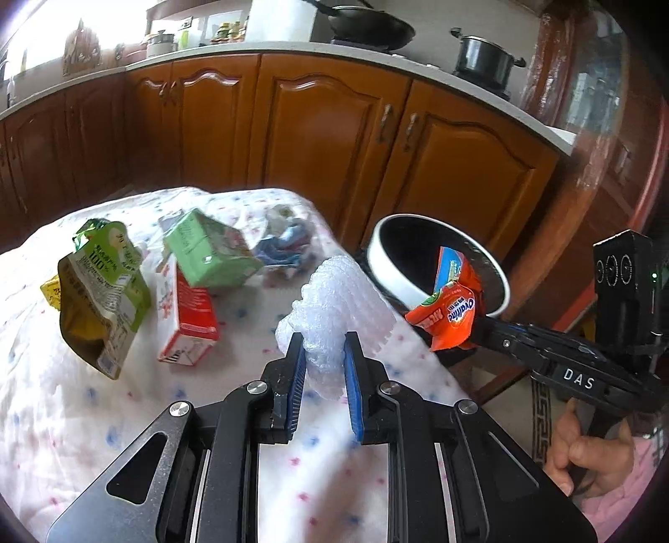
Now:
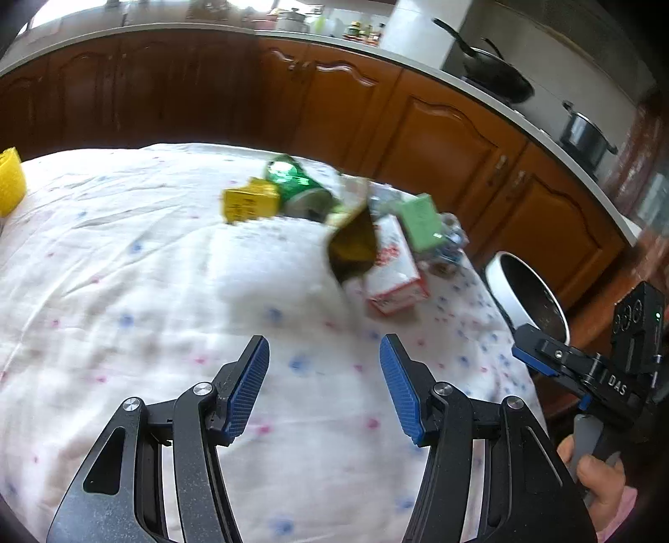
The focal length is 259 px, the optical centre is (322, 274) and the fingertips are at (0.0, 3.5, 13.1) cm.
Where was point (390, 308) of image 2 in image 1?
[189, 359]
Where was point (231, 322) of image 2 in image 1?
[66, 406]
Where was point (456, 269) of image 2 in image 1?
[303, 268]
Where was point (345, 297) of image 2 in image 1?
[148, 359]
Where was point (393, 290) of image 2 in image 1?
[168, 346]
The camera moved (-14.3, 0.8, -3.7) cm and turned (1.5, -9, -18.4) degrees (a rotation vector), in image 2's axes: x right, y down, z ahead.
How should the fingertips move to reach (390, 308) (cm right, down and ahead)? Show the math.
Match in image 1: (189, 359)
Lens distortion: too large to triangulate
Depth ≈ 21.1 cm
Right of the camera ≈ 5.7 cm
Down from the camera ≈ 2.8 cm
Offset = (right, down, depth) - fingertips = (5.7, 2.8, 21.1) - (0.0, 3.5, 13.1) = (5.7, -0.7, 8.0) cm
Between the fingers? no
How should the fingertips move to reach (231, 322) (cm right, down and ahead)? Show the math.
Match in image 1: (66, 406)
Lens distortion: too large to triangulate
Depth ≈ 16.9 cm
Right of the camera ≈ -6.2 cm
Down from the camera ≈ 3.3 cm
Offset = (right, down, depth) - fingertips = (-6.2, 3.3, 16.9) - (0.0, 3.5, 13.1) = (-6.2, -0.2, 3.8) cm
Between the fingers? no
